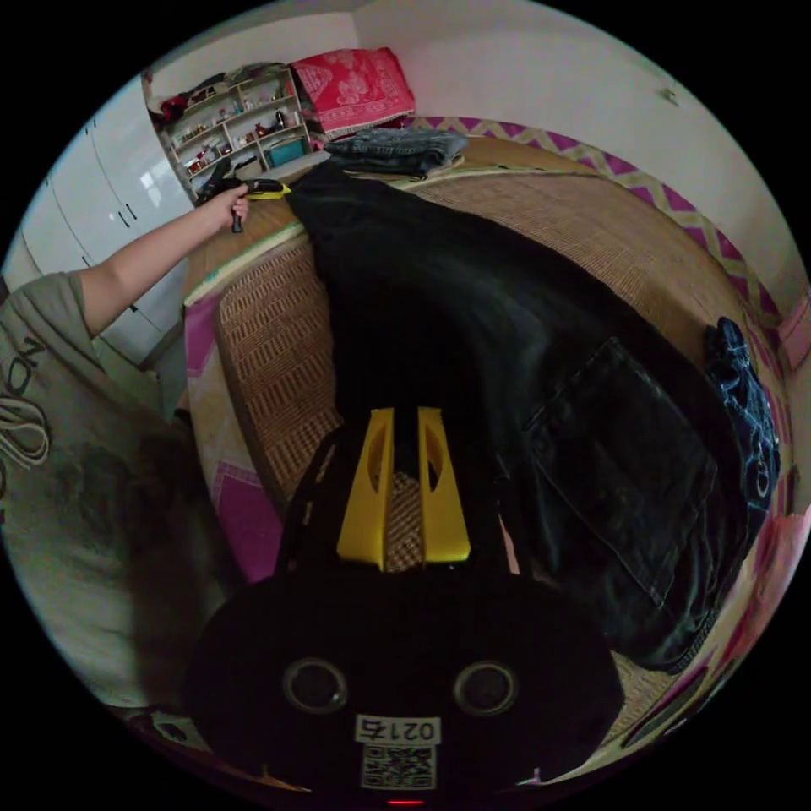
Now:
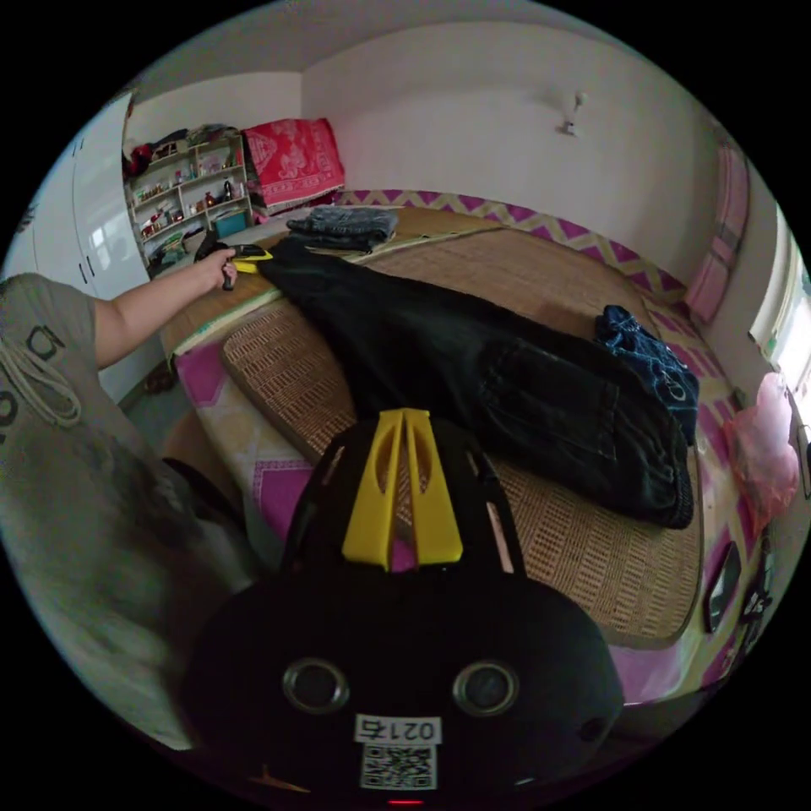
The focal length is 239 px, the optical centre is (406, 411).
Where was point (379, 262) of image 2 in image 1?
[434, 189]
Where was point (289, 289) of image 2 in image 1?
[311, 223]
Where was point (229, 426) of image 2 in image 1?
[206, 407]
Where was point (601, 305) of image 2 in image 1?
[711, 309]
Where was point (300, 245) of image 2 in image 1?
[337, 169]
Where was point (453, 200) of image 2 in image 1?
[541, 136]
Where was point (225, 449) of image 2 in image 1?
[198, 436]
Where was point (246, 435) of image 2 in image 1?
[217, 425]
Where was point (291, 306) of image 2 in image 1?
[307, 245]
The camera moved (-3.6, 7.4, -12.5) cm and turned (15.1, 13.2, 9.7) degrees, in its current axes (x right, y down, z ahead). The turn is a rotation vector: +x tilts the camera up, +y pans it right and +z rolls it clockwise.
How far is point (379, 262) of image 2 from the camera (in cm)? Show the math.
In image 1: (434, 189)
Lens distortion: too large to triangulate
Depth by eye ≈ 62.6 cm
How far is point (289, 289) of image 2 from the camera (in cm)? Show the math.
In image 1: (311, 223)
Lens distortion: too large to triangulate
Depth by eye ≈ 49.2 cm
